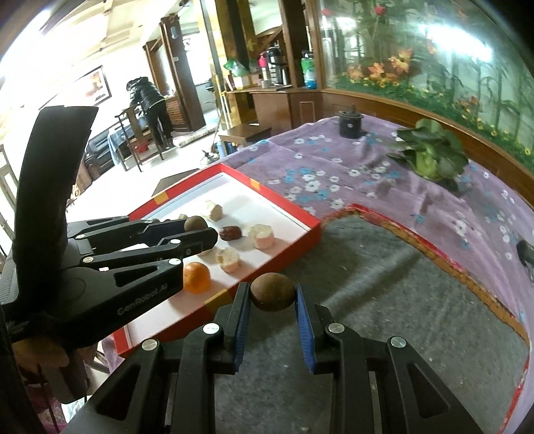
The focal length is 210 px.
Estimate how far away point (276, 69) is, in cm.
133.8
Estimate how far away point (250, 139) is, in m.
1.308
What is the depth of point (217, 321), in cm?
8.4
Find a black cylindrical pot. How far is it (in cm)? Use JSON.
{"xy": [349, 119], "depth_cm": 41.7}
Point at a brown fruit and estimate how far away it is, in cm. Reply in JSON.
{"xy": [271, 291], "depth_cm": 11.0}
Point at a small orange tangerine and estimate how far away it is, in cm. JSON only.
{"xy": [197, 279], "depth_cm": 19.5}
